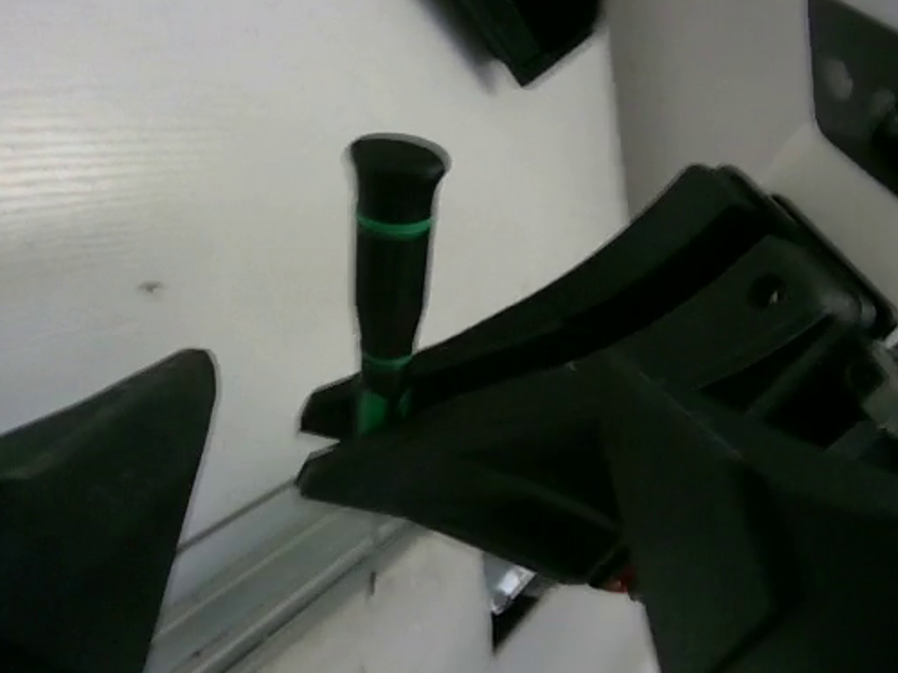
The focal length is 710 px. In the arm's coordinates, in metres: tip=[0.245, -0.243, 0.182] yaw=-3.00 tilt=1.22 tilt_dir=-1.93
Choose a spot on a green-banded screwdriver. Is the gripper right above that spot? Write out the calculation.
Green-banded screwdriver: at (400, 170)
Going straight down, the gripper lands at: (25, 357)
Offset right in the picture ≈ -0.027 m, after correcting for the viewing angle (in raw pixels, the point is right of the landing spot)
Offset up in the picture ≈ 0.032 m
Picture right, in the arm's axes = (cos(yaw), sin(yaw)) = (cos(-3.00), sin(-3.00)) = (-0.990, -0.141)
Picture up, in the arm's axes = (-sin(yaw), cos(yaw)) = (0.141, -0.990)
Move = offset right × picture right + offset up × picture up = -0.027 × (-0.990, -0.141) + 0.032 × (0.141, -0.990) = (0.031, -0.028) m
Goal = tip + move = (0.245, -0.243) + (0.031, -0.028) = (0.276, -0.271) m
Distance to move = √(0.031² + (-0.028)²) = 0.042 m
Lined up (within 0.02 m)? 0.042 ≥ 0.02, so no
